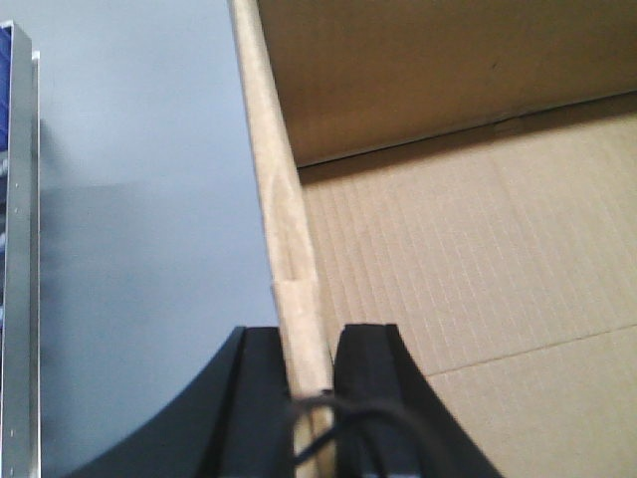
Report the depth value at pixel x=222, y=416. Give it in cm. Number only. 7.7
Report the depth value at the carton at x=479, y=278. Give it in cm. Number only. 31.0
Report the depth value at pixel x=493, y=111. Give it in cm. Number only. 32.1
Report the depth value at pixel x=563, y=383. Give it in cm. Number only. 28.5
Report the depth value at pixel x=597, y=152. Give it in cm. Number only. 34.5
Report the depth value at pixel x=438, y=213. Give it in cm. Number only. 32.8
